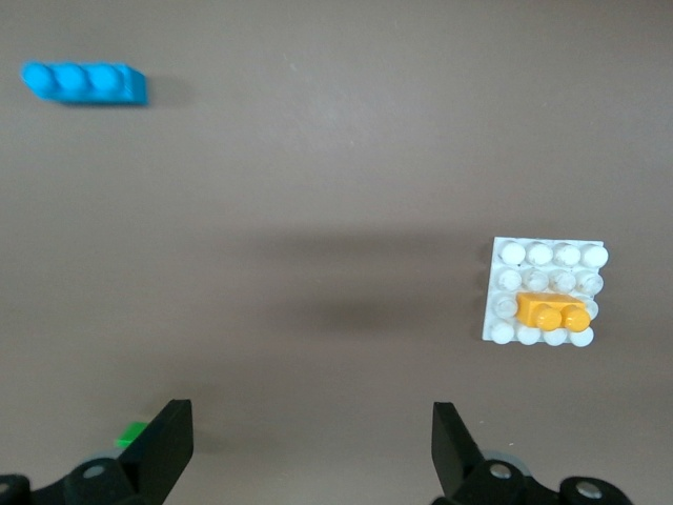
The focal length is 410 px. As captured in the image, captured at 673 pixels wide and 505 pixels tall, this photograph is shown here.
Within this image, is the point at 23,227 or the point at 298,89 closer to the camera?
the point at 298,89

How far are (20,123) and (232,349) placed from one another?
1.126ft

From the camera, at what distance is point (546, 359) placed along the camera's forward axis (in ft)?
1.667

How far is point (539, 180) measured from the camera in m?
0.460

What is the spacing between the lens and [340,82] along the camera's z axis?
0.435 meters

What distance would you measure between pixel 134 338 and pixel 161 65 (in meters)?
0.316

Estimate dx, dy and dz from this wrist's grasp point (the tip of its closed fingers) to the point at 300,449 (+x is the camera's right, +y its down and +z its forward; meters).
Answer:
(-0.041, 0.189, 0.365)

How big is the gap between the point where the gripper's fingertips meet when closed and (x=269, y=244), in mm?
324

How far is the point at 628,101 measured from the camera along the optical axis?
0.442m

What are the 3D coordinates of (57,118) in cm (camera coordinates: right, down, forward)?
(-30.8, -15.1, 44.1)

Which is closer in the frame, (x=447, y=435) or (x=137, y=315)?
(x=447, y=435)

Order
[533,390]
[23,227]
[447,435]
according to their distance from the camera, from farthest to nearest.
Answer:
[533,390] > [23,227] > [447,435]

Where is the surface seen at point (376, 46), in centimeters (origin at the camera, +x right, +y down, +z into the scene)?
(3.9, -22.2, 42.9)

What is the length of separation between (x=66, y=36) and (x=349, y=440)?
566mm

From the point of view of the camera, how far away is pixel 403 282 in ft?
1.586

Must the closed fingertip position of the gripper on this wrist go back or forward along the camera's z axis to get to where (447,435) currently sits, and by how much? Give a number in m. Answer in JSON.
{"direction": "back", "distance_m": 0.037}

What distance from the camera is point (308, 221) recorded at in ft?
1.530

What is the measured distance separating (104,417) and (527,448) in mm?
551

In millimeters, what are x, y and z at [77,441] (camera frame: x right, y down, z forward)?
(-341, 240, 525)

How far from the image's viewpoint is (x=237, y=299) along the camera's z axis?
1.591ft

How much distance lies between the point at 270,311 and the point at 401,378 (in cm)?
18.2

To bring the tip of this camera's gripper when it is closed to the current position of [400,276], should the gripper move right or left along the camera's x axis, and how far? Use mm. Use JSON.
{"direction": "right", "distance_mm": 82}

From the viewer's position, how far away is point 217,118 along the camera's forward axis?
44.2 cm

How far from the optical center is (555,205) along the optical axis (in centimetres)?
46.7

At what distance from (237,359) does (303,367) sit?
0.082 meters

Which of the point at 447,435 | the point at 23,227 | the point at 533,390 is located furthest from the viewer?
the point at 533,390
